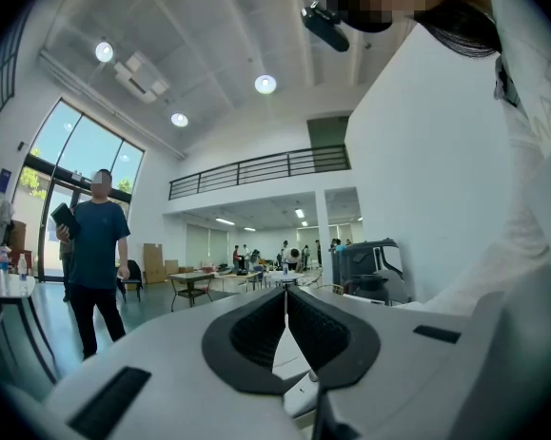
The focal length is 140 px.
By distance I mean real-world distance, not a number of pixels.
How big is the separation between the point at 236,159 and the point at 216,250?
403.6cm

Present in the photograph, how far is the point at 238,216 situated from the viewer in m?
5.152

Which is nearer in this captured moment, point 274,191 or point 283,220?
point 274,191

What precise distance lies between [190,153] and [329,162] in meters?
4.855

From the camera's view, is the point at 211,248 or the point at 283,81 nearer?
the point at 283,81

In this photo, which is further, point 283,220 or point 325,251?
point 283,220

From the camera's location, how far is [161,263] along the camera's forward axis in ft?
12.690

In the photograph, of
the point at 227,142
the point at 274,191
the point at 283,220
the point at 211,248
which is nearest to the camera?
the point at 274,191

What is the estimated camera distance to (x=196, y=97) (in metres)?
3.258

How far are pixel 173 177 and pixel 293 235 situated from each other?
5.136m

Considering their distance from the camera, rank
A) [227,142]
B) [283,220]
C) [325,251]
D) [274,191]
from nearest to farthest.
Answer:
[325,251], [274,191], [227,142], [283,220]

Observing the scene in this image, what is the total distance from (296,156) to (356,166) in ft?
4.992

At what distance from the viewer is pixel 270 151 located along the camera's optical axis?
3754mm

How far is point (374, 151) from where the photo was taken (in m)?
1.904

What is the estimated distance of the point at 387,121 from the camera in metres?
1.328

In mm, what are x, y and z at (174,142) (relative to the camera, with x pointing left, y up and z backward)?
(3779, 2864, -4358)

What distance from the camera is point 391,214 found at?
5.425 feet

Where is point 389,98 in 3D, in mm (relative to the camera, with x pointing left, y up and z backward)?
(-1382, 1488, -1122)

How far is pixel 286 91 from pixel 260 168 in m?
2.774

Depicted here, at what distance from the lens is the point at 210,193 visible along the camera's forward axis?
390.6 centimetres

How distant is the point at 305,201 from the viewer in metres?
3.782

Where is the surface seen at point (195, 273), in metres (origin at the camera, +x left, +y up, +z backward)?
(1.477, -0.989, -2.410)

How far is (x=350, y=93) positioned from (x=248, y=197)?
14.330 feet
